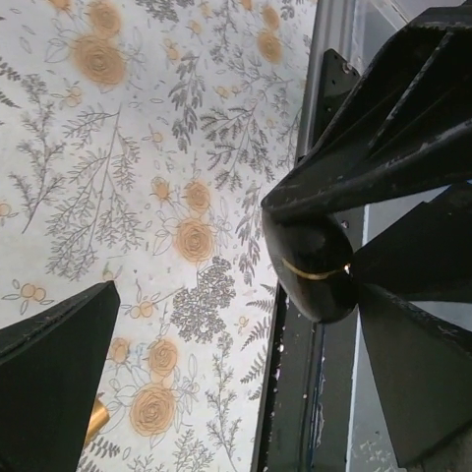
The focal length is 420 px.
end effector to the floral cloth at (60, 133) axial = 7.4 in
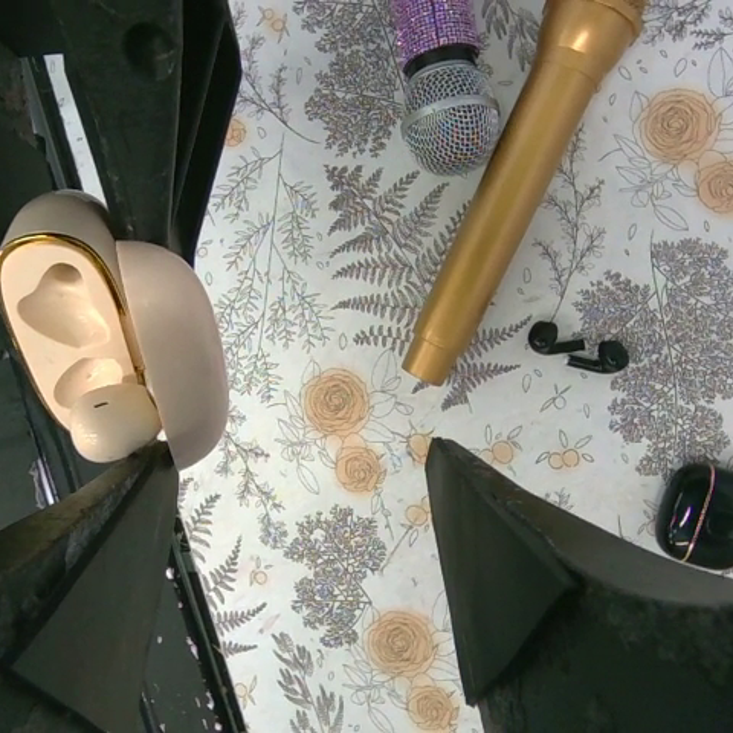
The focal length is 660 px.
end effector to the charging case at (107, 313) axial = 0.3 in
